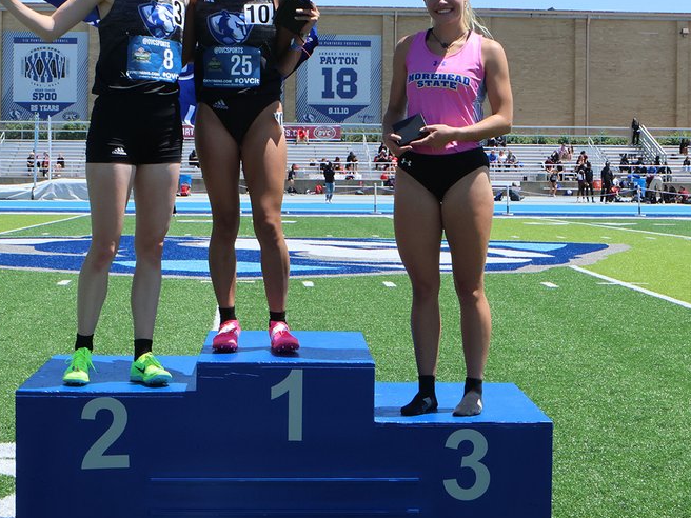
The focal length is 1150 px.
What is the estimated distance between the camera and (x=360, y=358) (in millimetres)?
3992

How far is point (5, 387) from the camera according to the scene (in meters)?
6.61

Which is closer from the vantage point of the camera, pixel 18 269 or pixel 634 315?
pixel 634 315

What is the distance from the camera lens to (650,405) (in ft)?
21.2

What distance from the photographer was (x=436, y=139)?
4.06m

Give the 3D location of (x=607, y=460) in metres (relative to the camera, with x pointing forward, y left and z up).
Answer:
(5.31, -1.17, -0.90)

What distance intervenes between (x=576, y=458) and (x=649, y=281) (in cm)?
785

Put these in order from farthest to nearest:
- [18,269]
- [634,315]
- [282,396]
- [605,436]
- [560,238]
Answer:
[560,238] → [18,269] → [634,315] → [605,436] → [282,396]

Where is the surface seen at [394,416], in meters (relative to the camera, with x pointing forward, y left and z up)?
(3.99, -0.17, -0.54)

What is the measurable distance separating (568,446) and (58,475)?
103 inches

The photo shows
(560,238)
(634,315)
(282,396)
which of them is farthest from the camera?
(560,238)

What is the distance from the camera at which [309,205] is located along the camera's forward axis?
34.7 m

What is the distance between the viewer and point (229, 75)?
4.37 m

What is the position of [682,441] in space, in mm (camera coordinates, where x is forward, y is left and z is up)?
(5680, -1600, -871)

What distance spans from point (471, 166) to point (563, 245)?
14416mm

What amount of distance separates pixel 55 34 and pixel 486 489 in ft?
7.63

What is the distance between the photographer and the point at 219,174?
4433 millimetres

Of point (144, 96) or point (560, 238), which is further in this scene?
point (560, 238)

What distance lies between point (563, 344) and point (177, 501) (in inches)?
197

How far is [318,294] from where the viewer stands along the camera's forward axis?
1106cm

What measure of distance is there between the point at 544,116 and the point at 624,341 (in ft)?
183

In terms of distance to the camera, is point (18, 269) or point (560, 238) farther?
point (560, 238)

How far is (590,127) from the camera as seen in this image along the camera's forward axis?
61254mm
